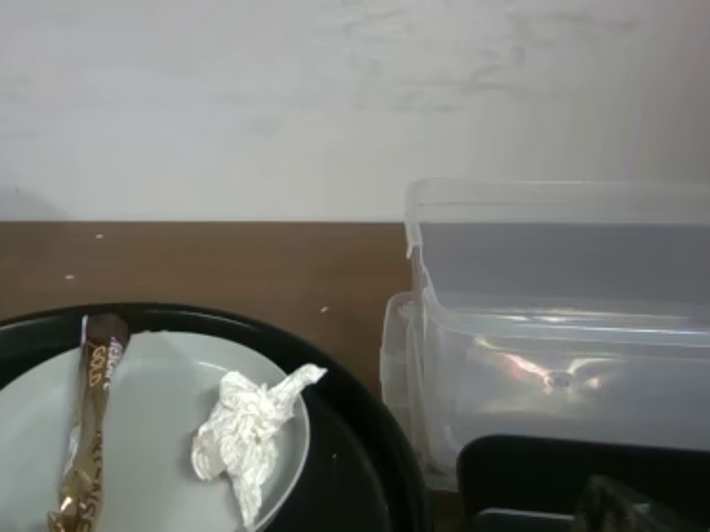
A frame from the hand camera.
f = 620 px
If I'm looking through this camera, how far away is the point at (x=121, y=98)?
57.4 centimetres
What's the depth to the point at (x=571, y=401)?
30.4 centimetres
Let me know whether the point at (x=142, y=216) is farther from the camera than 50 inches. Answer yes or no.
no
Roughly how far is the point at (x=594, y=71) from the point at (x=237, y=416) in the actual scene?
44.3 centimetres
